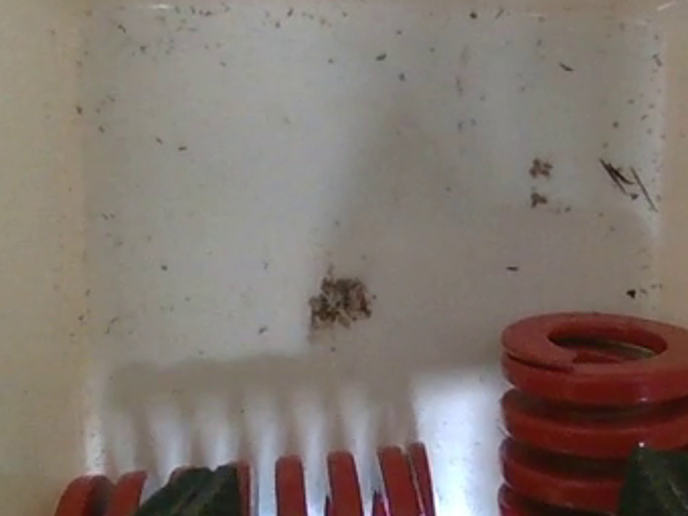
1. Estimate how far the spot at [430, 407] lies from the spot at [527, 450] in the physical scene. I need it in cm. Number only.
1.8
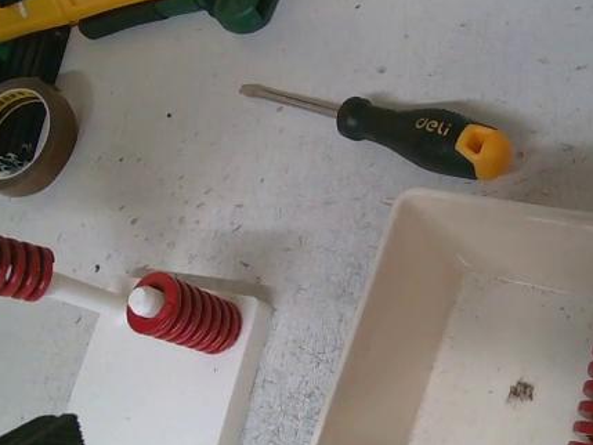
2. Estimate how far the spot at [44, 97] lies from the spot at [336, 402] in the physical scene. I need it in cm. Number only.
38.6
